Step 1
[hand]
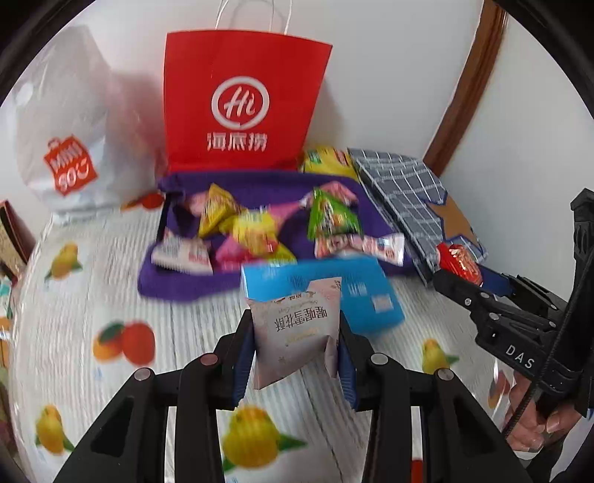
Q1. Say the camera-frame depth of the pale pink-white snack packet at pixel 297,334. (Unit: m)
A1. 0.098

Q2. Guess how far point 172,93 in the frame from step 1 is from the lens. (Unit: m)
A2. 0.218

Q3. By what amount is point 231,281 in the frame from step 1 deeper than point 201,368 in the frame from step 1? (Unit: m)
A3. 0.168

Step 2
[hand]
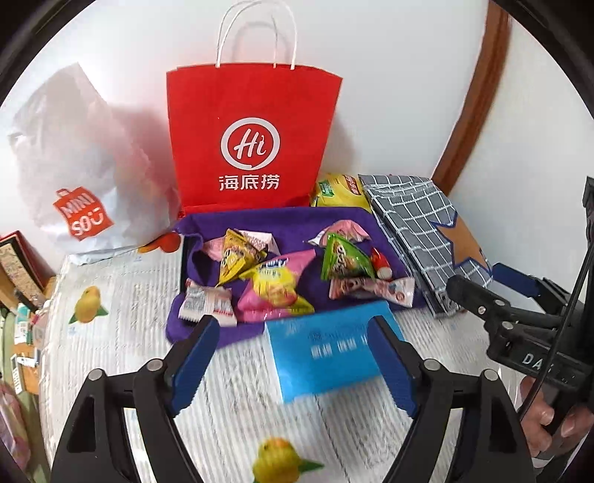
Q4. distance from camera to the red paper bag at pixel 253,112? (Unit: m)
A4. 0.251

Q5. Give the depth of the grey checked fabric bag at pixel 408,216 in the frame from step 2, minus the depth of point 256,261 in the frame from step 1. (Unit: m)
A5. 0.196

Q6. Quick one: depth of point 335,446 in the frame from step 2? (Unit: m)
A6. 0.191

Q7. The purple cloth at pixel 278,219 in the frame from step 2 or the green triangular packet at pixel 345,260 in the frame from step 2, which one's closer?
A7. green triangular packet

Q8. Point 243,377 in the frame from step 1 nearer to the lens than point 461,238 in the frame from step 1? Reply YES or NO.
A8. YES

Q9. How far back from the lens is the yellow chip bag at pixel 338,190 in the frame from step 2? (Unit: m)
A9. 0.441

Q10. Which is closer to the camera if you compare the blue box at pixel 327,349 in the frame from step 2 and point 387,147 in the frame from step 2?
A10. blue box at pixel 327,349 in the frame from step 2

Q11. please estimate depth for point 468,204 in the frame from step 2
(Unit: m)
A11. 0.519

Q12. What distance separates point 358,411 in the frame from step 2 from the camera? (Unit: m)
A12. 0.223

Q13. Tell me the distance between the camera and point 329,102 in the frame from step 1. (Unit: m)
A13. 0.394

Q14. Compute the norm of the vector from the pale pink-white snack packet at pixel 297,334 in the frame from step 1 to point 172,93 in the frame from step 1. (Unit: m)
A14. 0.332

